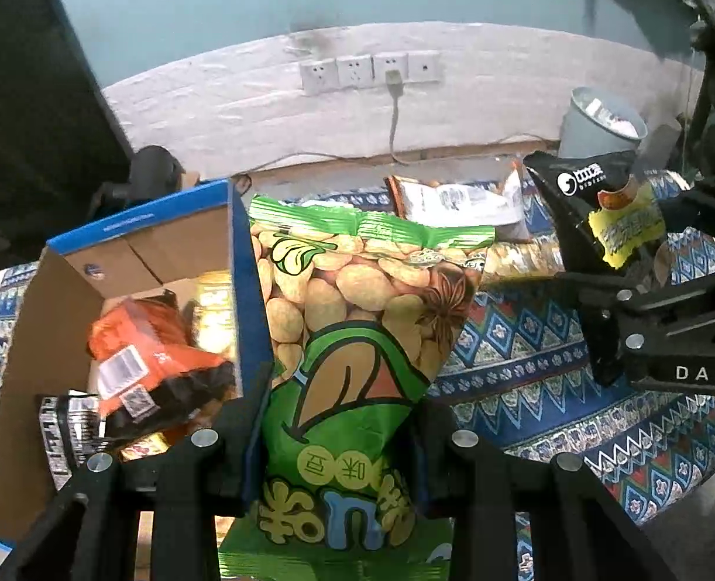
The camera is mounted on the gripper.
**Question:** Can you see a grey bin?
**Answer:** Yes.

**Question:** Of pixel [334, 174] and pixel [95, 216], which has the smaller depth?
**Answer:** Pixel [95, 216].

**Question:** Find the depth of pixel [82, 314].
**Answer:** 31.3 centimetres.

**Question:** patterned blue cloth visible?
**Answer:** Yes.

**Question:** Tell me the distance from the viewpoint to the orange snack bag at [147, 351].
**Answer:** 18.5 centimetres.

